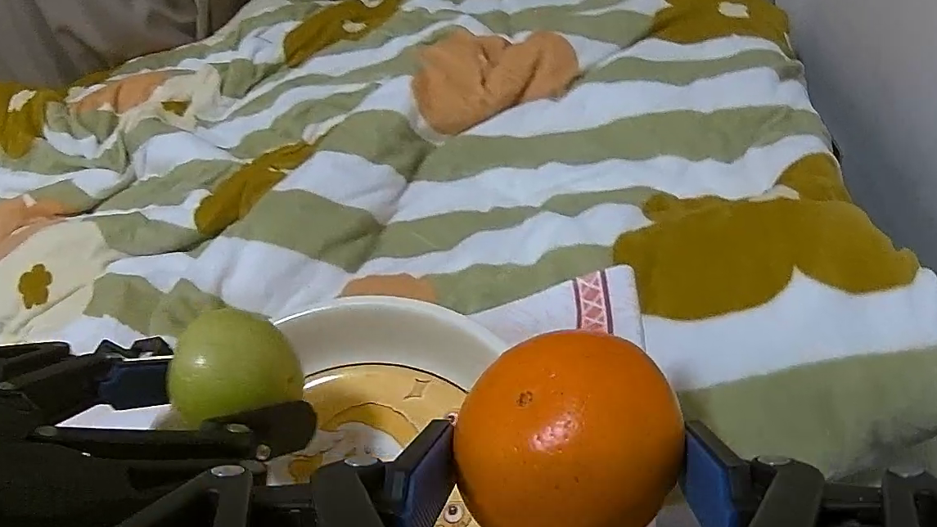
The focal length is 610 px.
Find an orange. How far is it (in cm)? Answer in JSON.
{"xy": [569, 439], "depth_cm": 11.4}
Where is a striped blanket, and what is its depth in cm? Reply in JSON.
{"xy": [479, 144], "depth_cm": 71.7}
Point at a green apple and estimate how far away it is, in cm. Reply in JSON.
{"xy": [233, 362], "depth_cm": 19.9}
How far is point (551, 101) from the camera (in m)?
0.746
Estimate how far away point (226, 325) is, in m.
0.206
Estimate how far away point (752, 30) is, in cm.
80.8
